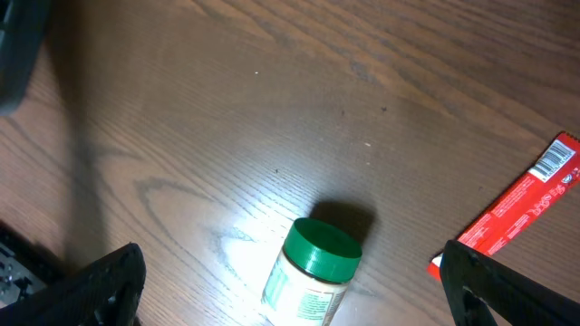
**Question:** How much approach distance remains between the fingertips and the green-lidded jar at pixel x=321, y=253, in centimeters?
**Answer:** Close to 10.8 centimeters.

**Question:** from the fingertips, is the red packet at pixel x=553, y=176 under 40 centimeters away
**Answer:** yes

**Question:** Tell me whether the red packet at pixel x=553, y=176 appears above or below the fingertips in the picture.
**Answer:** In the picture, the red packet at pixel x=553, y=176 is above the fingertips.

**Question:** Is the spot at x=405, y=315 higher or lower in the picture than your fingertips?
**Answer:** The spot at x=405, y=315 is lower in the picture.

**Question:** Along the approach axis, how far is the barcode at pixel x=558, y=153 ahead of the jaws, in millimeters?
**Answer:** The barcode at pixel x=558, y=153: 142 millimeters.

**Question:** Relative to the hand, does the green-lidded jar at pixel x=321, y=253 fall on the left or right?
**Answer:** From what I can see, right.

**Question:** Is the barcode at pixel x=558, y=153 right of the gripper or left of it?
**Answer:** Right for the barcode at pixel x=558, y=153.

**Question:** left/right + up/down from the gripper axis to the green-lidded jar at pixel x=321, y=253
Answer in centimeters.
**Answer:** Shift 2.6 centimeters right and 9.0 centimeters down.

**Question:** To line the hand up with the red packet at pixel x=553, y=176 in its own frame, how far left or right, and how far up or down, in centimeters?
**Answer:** Shift 20.9 centimeters right and 3.5 centimeters down.

